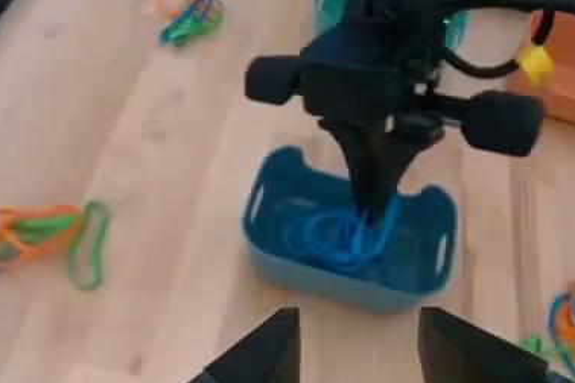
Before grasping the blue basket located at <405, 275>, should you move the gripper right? Yes.
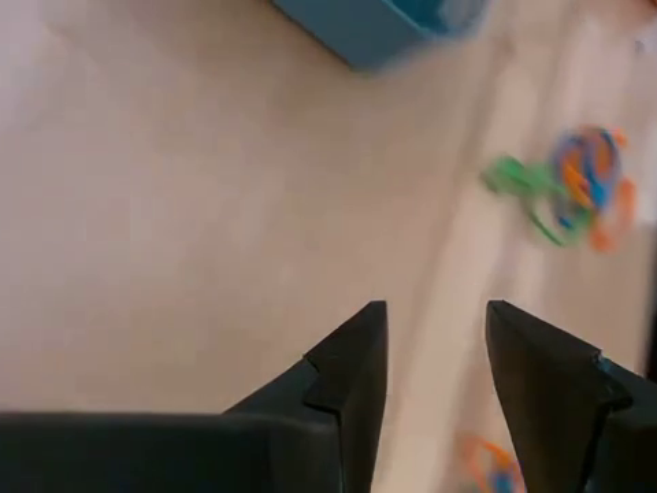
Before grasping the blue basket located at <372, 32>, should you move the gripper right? No.
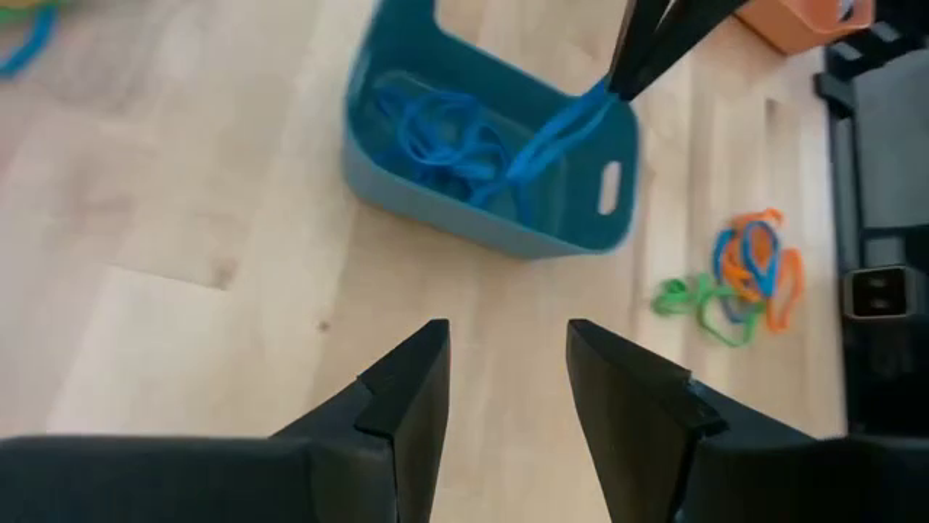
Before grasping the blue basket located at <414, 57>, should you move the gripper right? No.
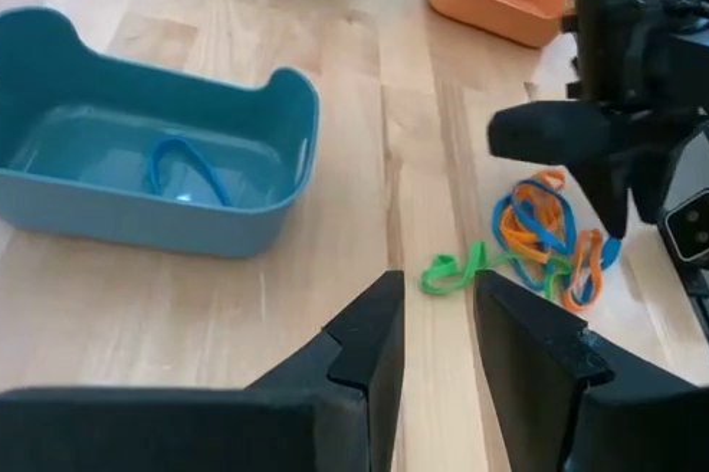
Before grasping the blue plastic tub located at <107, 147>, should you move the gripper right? No.
